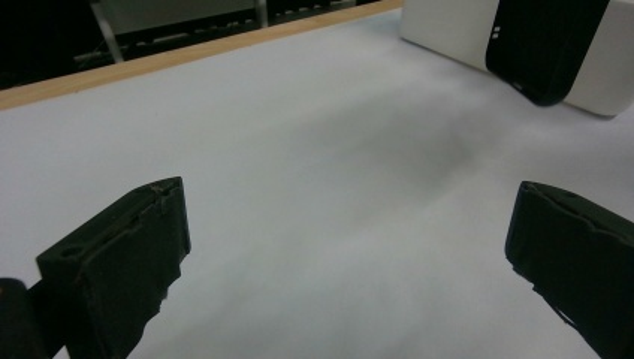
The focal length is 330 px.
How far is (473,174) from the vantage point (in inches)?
9.74

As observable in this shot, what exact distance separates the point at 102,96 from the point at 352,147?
0.842 feet

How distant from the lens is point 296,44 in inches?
16.65

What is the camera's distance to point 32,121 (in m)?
0.288

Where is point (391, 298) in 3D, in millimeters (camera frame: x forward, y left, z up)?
(174, -40, -64)

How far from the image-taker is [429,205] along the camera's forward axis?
223 millimetres

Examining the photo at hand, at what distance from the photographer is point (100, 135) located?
0.904ft

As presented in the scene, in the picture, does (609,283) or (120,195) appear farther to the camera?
(120,195)

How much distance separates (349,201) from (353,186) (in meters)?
0.015

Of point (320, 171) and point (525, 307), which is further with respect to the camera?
point (320, 171)

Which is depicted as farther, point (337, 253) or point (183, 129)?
point (183, 129)

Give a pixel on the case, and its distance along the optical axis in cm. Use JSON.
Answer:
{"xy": [546, 45], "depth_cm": 16.7}

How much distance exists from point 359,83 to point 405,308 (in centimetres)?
24.8

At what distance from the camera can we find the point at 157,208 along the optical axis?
0.245ft

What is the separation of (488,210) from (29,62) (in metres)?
1.866

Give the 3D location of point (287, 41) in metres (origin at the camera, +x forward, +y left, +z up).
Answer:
(0.431, 0.039, 0.185)

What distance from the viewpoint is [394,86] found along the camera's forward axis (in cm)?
34.5

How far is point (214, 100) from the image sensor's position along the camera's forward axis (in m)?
0.318
